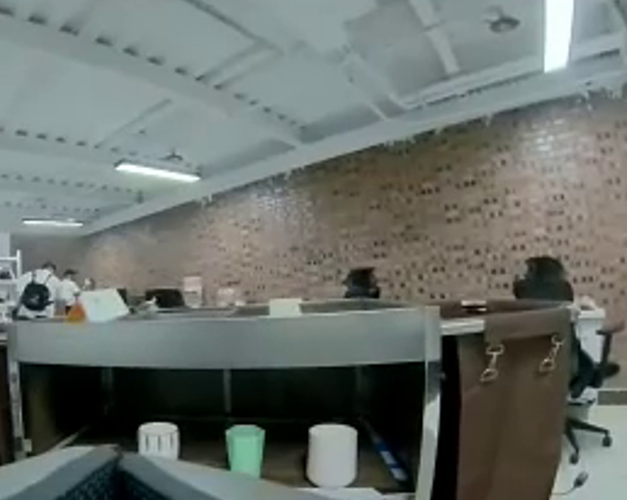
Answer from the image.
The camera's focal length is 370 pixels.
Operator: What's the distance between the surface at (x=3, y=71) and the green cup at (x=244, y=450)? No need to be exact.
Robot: ~3.0 m
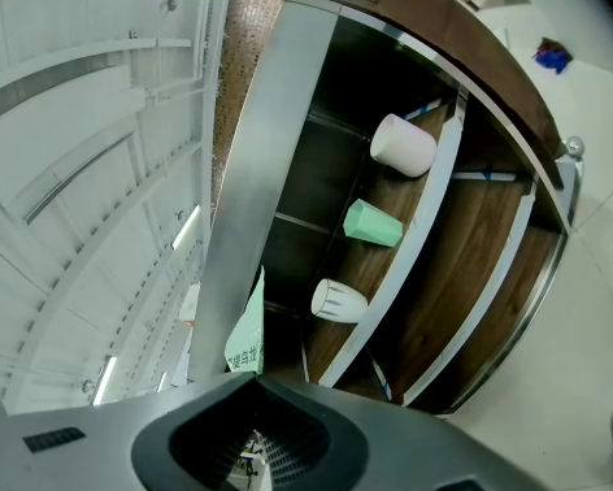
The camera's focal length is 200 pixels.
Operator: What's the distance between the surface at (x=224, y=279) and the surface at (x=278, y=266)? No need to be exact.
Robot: ~0.5 m
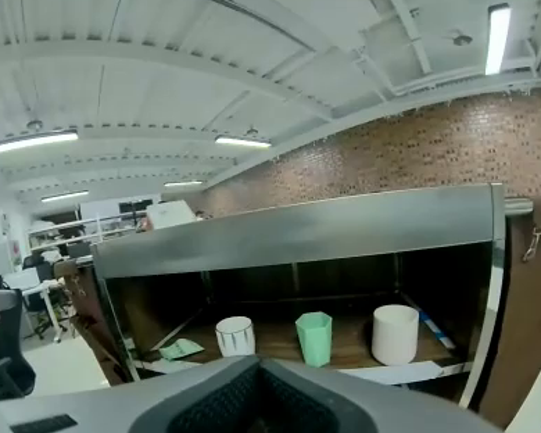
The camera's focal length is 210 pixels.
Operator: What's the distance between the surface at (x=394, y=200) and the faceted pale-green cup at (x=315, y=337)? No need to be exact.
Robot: ~0.3 m
